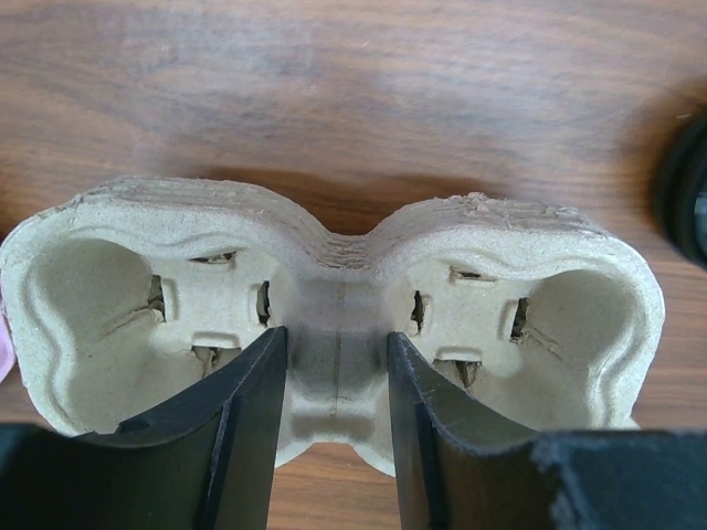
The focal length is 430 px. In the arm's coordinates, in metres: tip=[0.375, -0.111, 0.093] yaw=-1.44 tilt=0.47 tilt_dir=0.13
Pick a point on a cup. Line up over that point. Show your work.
Cup: at (687, 187)
Going straight down, the gripper lands at: (336, 339)
Offset right in the image ≈ 0.145 m
Offset up in the image ≈ 0.045 m
Image right, in the arm's axes = (cos(yaw), sin(yaw)) = (cos(-1.44), sin(-1.44)) = (0.130, -0.991)
Image up, in the arm's axes = (-sin(yaw), cos(yaw)) = (0.991, 0.130)
Move = offset right × image right + offset up × image up = 0.145 × (0.130, -0.991) + 0.045 × (0.991, 0.130) = (0.063, -0.138) m
New position = tip + move = (0.375, -0.111) + (0.063, -0.138) = (0.438, -0.249) m
Distance to move = √(0.063² + (-0.138)²) = 0.152 m
Already lined up (within 0.02 m)? 0.152 ≥ 0.02, so no
